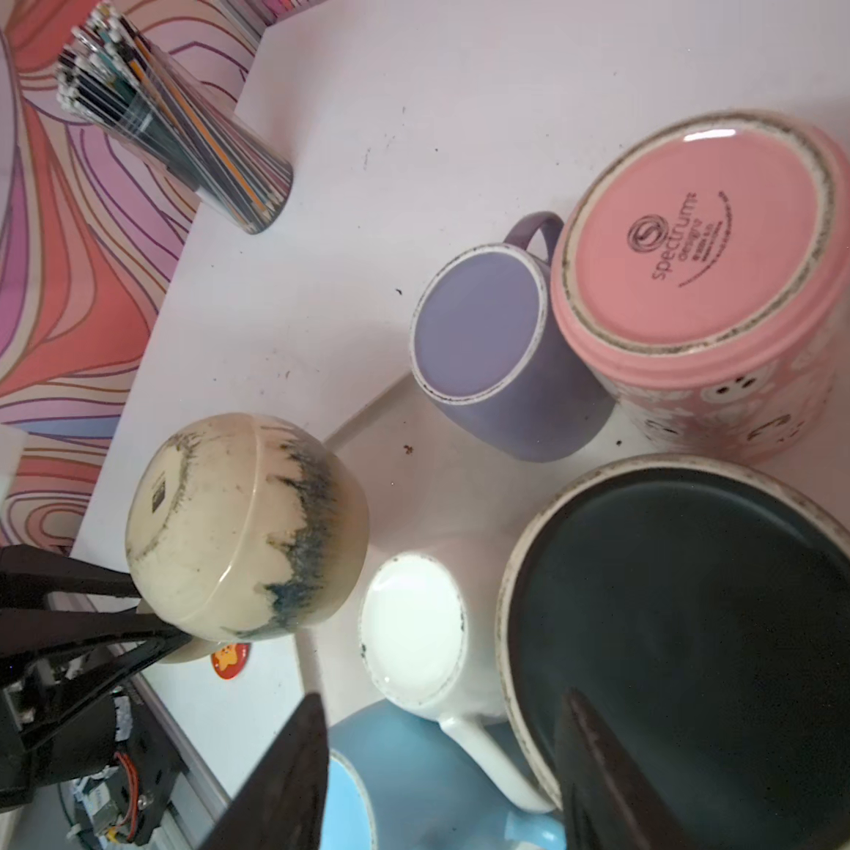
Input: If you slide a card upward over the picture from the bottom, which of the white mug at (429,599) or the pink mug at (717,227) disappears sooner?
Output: the white mug
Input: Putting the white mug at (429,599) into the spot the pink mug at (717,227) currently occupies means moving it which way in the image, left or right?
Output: right
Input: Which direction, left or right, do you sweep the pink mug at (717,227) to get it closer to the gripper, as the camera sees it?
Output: left
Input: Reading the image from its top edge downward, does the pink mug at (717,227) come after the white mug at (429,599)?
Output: no
